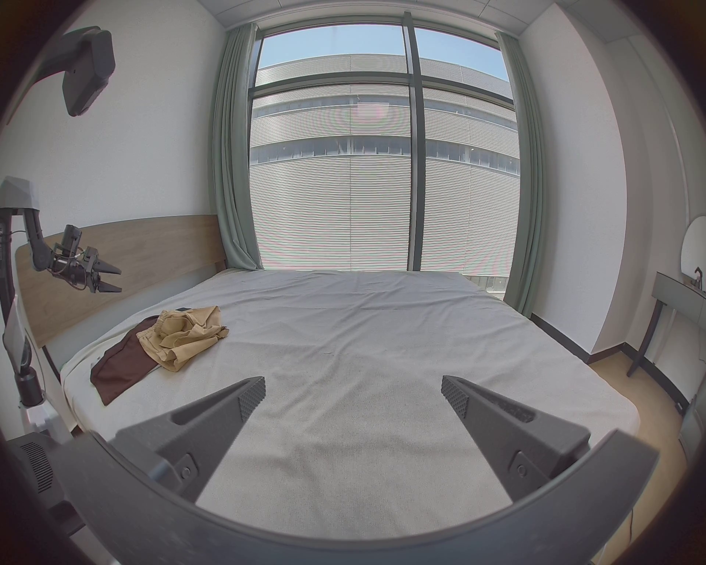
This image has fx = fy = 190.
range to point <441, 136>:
119.4cm
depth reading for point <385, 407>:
35.2cm
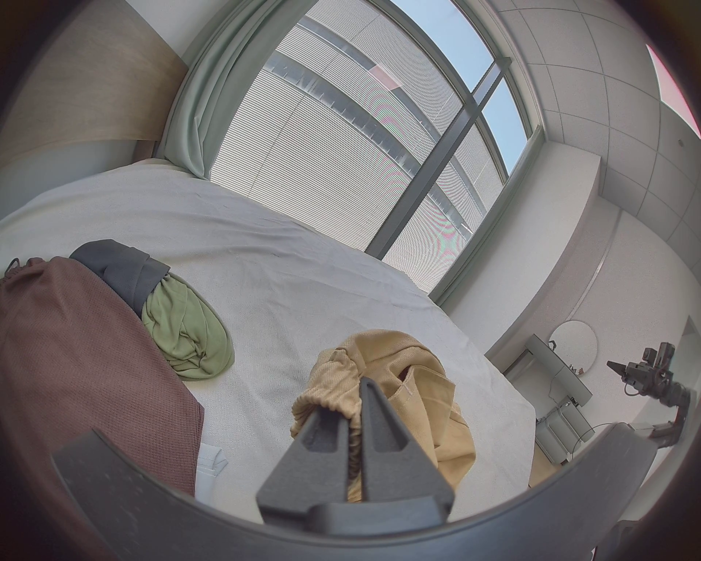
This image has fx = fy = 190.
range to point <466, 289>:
191.3cm
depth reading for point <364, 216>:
139.5cm
